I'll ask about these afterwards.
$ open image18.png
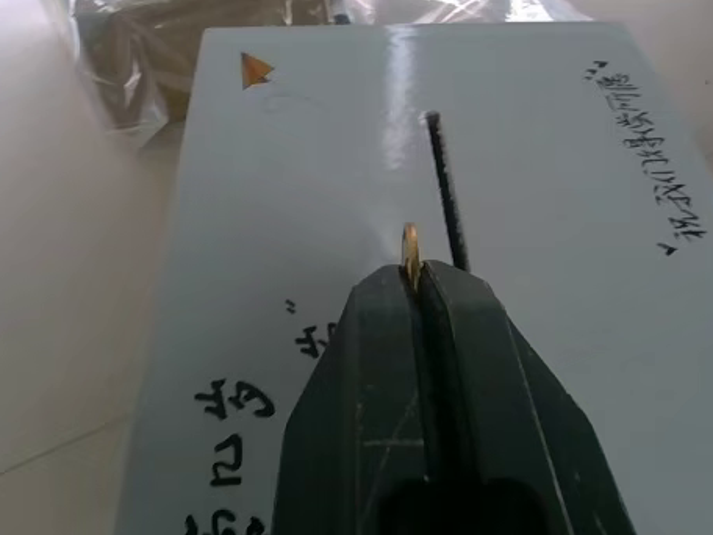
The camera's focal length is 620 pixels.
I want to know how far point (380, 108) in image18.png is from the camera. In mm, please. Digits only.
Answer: 148
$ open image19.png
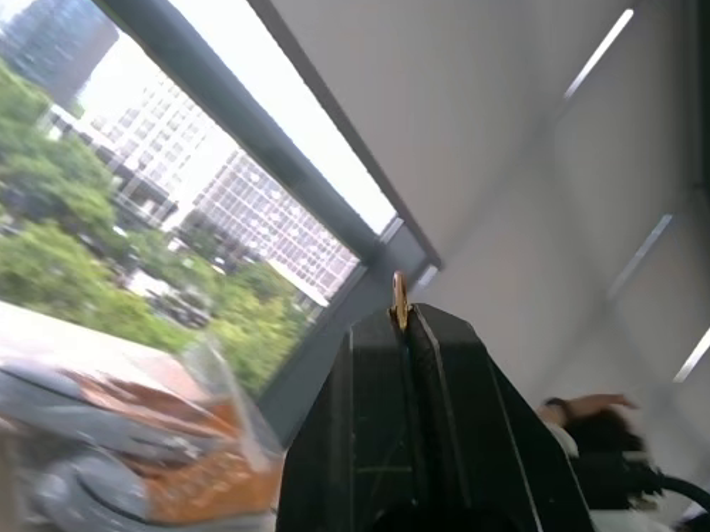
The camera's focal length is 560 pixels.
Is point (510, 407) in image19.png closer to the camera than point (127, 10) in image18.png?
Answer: Yep.
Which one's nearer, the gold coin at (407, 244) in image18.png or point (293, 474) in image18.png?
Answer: point (293, 474) in image18.png
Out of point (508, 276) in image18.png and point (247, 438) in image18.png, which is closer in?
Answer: point (247, 438) in image18.png
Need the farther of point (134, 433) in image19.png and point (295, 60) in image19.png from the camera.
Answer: point (295, 60) in image19.png
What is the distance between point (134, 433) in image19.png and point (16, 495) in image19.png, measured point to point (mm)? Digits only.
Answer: 88
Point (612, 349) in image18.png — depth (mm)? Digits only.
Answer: 115
